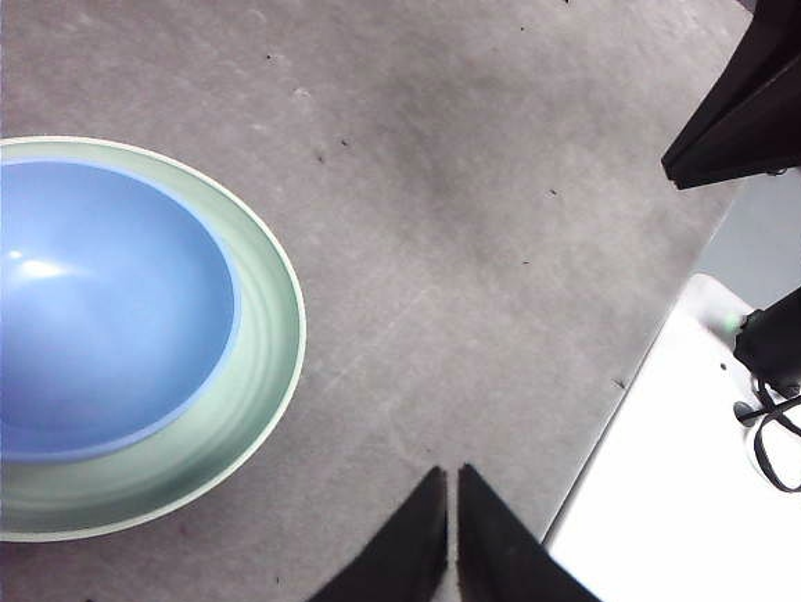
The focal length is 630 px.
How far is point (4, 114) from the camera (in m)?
0.339
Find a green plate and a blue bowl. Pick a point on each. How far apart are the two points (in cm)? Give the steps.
Green plate: at (125, 488), depth ≈ 26.5 cm
Blue bowl: at (121, 308), depth ≈ 31.5 cm
Difference in the image plane ≈ 8.2 cm
Depth difference = 31.5 − 26.5 = 5.0 cm
Distance = √(difference in the image plane² + depth difference²) = √(8.2² + 5.0²) = 9.6 cm
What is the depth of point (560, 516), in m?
0.364
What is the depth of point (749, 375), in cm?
48.3
